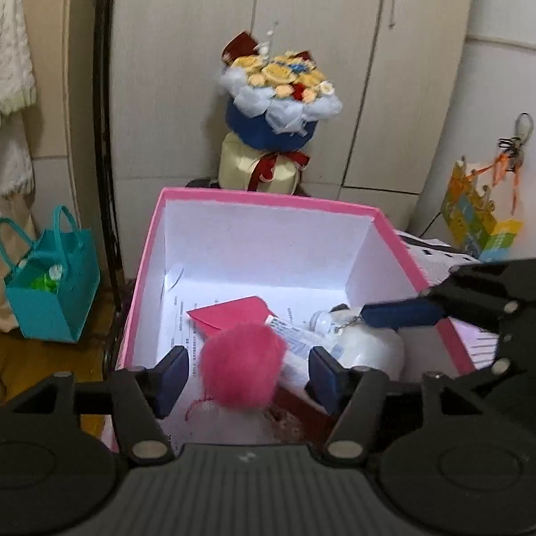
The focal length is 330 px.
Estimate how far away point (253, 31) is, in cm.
67.5
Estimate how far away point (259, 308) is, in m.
0.30
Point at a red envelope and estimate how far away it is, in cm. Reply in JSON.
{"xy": [213, 319], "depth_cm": 27.6}
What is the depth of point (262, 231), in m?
0.31
